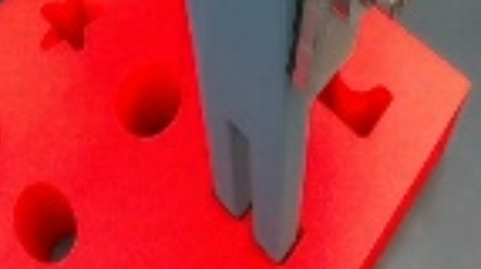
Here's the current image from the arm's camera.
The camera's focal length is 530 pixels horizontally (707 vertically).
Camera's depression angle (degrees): 61
